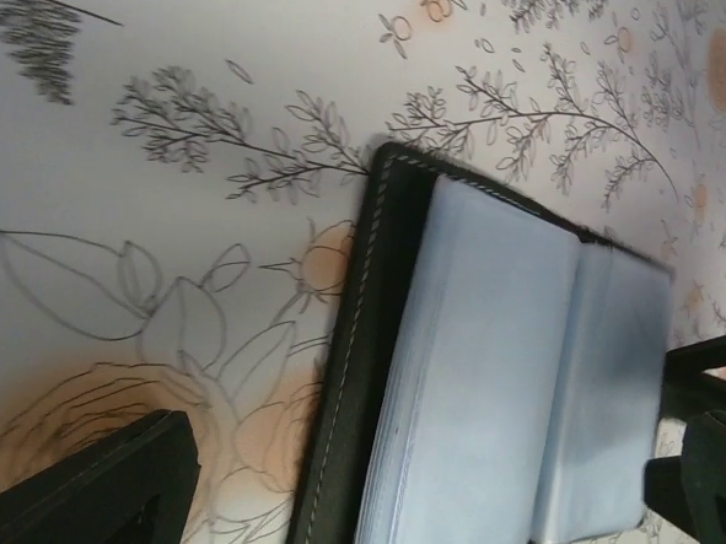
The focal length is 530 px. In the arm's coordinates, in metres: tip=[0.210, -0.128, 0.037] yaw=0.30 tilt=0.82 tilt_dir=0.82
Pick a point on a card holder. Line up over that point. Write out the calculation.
Card holder: pixel (403, 174)
Going straight down, the gripper lands at: (339, 395)
Error right in the image ≈ 0.020 m
Error up in the image ≈ 0.050 m
Image right, in the arm's axes = (cos(yaw), sin(yaw)) = (cos(0.30), sin(0.30)) = (0.955, 0.296)
Image up, in the arm's axes = (-sin(yaw), cos(yaw)) = (-0.296, 0.955)
Move = error right × image right + error up × image up = 0.020 × (0.955, 0.296) + 0.050 × (-0.296, 0.955) = (0.004, 0.054) m
New position = tip + move = (0.210, -0.128) + (0.004, 0.054) = (0.214, -0.074) m
Distance to move = √(0.004² + 0.054²) = 0.054 m
Lined up before the move (within 0.02 m)? 0.054 ≥ 0.02, so no
